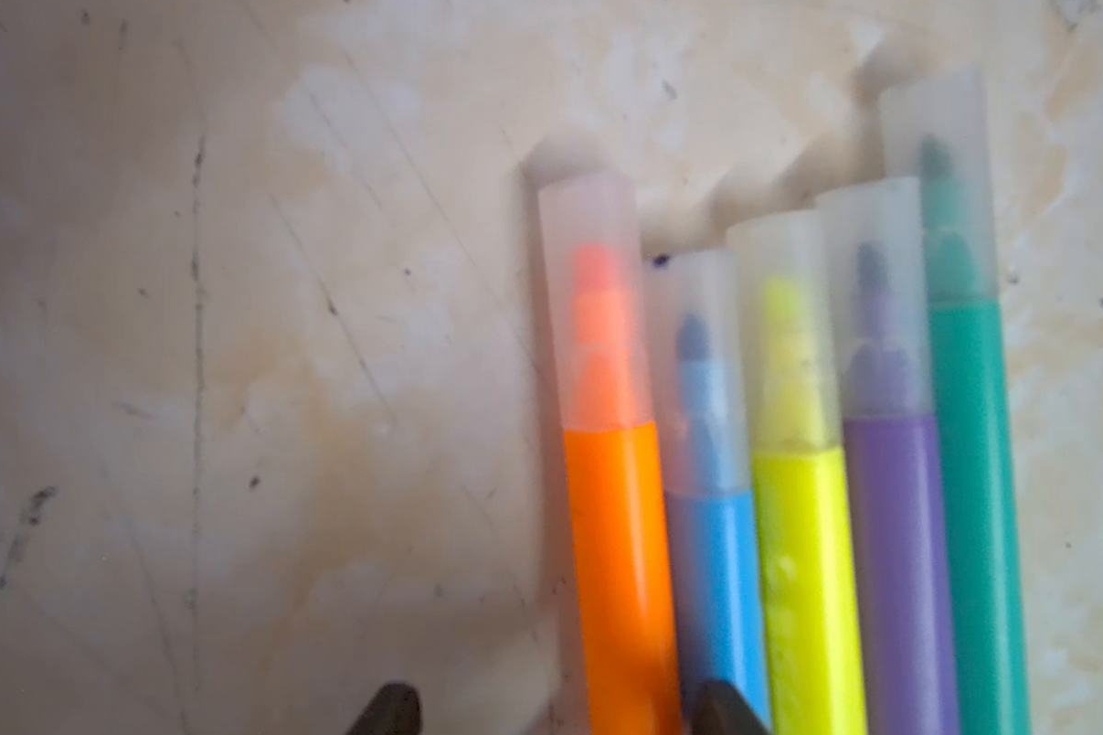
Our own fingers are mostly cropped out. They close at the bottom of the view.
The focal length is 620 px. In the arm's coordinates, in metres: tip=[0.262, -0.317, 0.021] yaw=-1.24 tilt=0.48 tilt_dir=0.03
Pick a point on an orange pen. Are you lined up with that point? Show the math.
Orange pen: pixel (619, 588)
Spot straight below the gripper: (542, 682)
Gap right in the picture ≈ 0.011 m
Gap up in the picture ≈ 0.020 m
Picture right, in the arm's axes = (cos(yaw), sin(yaw)) = (cos(-1.24), sin(-1.24)) = (0.325, -0.946)
Picture up, in the arm's axes = (-sin(yaw), cos(yaw)) = (0.946, 0.325)
Move = gap right × picture right + gap up × picture up = 0.011 × (0.325, -0.946) + 0.020 × (0.946, 0.325) = (0.022, -0.004) m
Goal = tip + move = (0.262, -0.317) + (0.022, -0.004) = (0.284, -0.321) m
Length of the move = √(0.022² + (-0.004)²) = 0.022 m
Lined up (within 0.02 m)? 0.022 ≥ 0.02, so no
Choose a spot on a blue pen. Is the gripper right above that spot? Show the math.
Blue pen: pixel (719, 568)
Spot straight below the gripper: (542, 682)
Gap right in the picture ≈ 0.026 m
Gap up in the picture ≈ 0.022 m
Picture right, in the arm's axes = (cos(yaw), sin(yaw)) = (cos(-1.24), sin(-1.24)) = (0.325, -0.946)
Picture up, in the arm's axes = (-sin(yaw), cos(yaw)) = (0.946, 0.325)
Move = gap right × picture right + gap up × picture up = 0.026 × (0.325, -0.946) + 0.022 × (0.946, 0.325) = (0.029, -0.017) m
Goal = tip + move = (0.262, -0.317) + (0.029, -0.017) = (0.291, -0.334) m
Length of the move = √(0.029² + (-0.017)²) = 0.034 m
Lined up (within 0.02 m)? 0.034 ≥ 0.02, so no
